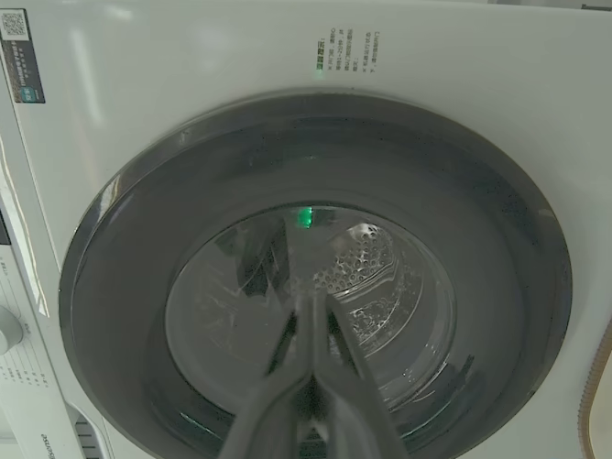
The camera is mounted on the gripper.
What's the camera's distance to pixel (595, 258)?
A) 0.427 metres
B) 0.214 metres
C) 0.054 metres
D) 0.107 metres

A) 0.427 metres

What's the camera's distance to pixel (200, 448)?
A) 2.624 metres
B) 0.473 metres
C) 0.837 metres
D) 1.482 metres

B) 0.473 metres

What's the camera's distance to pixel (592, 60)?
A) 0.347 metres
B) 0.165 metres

A) 0.347 metres

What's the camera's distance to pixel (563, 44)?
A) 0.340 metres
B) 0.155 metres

A) 0.340 metres

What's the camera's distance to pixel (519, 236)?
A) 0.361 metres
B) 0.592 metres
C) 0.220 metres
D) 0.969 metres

A) 0.361 metres

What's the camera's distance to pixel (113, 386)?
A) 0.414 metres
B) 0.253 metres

A) 0.414 metres

